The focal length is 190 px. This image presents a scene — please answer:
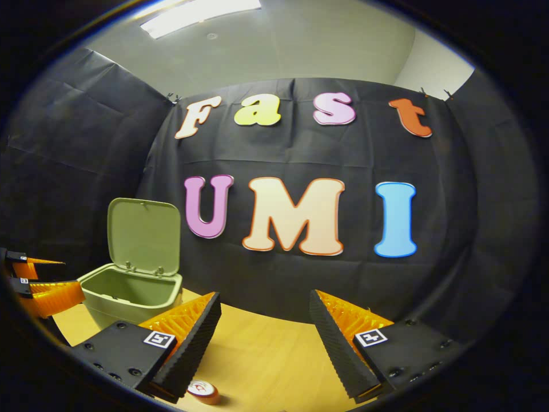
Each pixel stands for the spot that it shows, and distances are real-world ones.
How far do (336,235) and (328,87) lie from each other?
37.30 inches

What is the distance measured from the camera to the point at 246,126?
0.89 meters

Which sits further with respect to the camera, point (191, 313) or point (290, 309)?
point (290, 309)

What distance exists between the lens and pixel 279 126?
2.777 feet

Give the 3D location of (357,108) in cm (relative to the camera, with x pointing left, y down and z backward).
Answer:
(-44.1, -57.9, -76.2)

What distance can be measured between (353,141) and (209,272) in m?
0.96

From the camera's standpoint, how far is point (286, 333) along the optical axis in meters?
0.56

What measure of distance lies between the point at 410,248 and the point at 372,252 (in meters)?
0.17

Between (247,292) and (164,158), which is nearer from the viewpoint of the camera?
(247,292)

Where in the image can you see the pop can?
[202, 391]

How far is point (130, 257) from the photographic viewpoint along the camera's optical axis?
368 mm

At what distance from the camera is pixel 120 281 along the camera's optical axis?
341mm

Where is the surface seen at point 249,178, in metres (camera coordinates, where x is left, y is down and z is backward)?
(0.111, -0.139, -0.796)

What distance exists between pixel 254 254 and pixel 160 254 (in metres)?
0.40

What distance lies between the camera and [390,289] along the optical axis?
558 millimetres

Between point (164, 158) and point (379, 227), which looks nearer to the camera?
point (379, 227)

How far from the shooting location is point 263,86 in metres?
0.97

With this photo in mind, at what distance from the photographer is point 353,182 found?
68.8 cm
